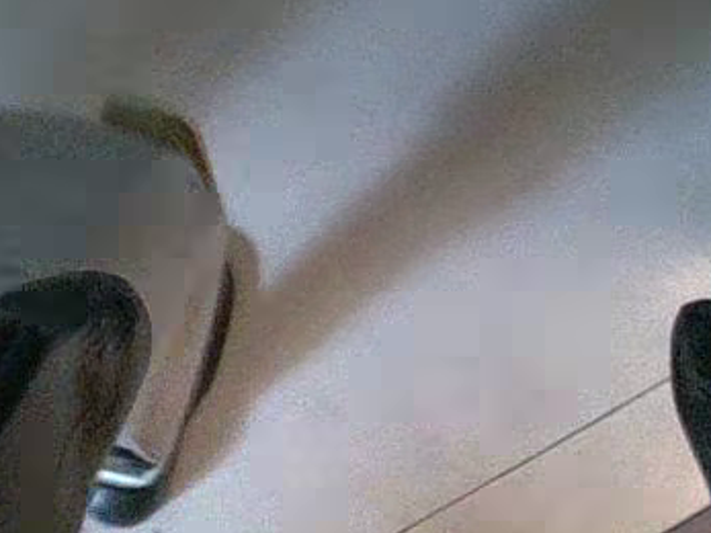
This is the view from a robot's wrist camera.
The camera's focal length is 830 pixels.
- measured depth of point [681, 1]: 21.4 inches
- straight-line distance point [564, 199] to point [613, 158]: 1.7 inches
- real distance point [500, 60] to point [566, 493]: 12.1 inches
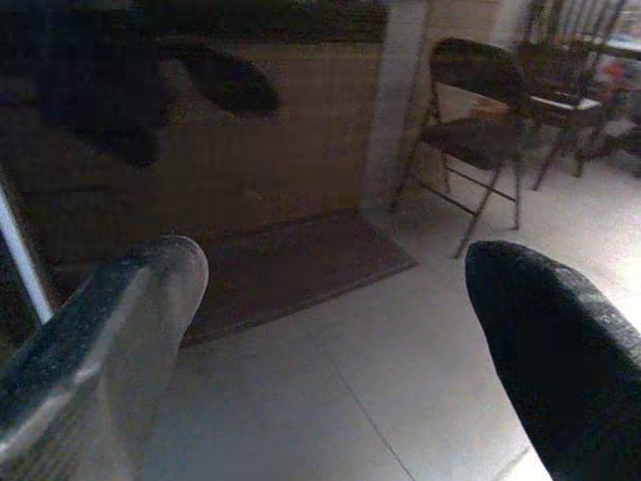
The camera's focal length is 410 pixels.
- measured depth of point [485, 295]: 3.6 inches
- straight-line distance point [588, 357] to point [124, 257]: 3.1 inches
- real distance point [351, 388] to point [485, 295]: 33.5 inches
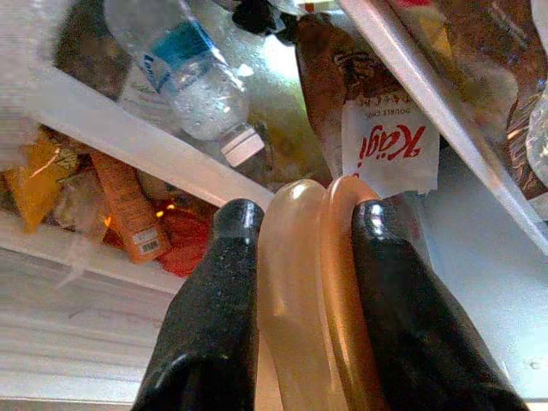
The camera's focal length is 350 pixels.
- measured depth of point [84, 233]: 14.5 inches
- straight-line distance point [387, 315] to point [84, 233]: 14.9 inches
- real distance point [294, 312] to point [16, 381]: 23.3 inches
